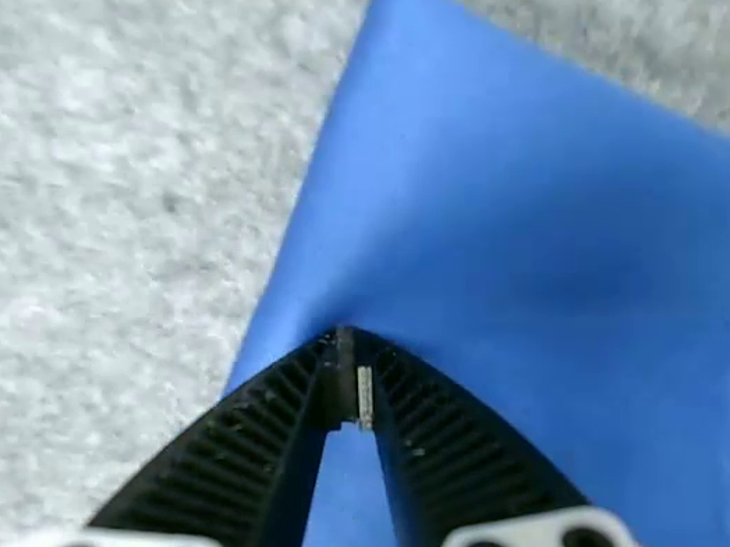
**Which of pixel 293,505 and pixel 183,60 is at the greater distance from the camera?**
pixel 183,60

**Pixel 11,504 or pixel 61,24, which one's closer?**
The nearer one is pixel 61,24.

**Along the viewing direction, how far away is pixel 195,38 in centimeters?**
Roughly 13.3 centimetres.

